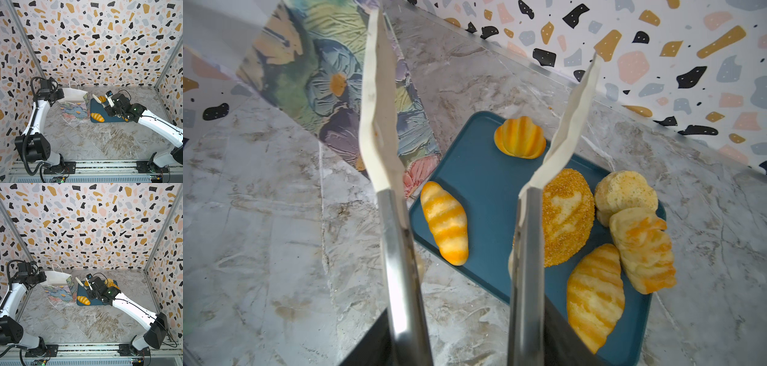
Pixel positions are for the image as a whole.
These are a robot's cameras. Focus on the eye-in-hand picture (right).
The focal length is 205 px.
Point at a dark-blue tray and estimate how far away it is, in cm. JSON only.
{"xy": [483, 177], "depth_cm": 37.1}
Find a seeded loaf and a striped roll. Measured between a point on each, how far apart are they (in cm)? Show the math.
Seeded loaf: pixel (567, 218), depth: about 28.6 cm
Striped roll: pixel (445, 222), depth: about 30.7 cm
Difference across the image: about 17.2 cm
Depth difference = 30.7 - 28.6 = 2.1 cm
Distance = sqrt(difference across the image^2 + depth difference^2) = sqrt(17.2^2 + 2.1^2) = 17.3 cm
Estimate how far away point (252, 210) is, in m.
0.349
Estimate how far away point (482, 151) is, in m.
0.390
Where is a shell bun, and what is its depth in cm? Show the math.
Location: (519, 136)
Opposite edges: (495, 144), (543, 134)
Size in the image = sqrt((543 - 495)^2 + (144 - 134)^2) = 49 px
Physical size: about 8.5 cm
Depth = focal length * physical size / size in the image = 205 * 8.5 / 49 = 35.6 cm
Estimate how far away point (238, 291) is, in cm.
30.7
